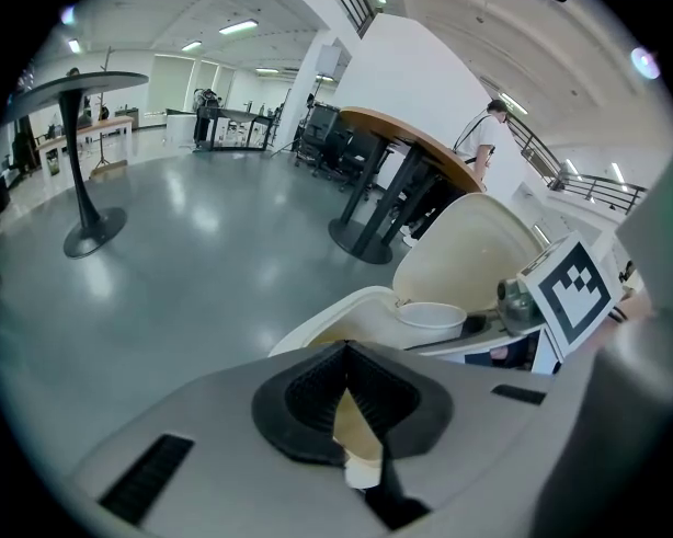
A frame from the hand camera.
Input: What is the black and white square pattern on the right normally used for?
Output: Tracking position with a camera
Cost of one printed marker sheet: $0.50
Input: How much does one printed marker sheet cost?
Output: $0.50 per sheet
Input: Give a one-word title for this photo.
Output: Workspace
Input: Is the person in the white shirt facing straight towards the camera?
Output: No, they are turned away to the side.
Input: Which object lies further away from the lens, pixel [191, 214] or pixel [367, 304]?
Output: pixel [191, 214]
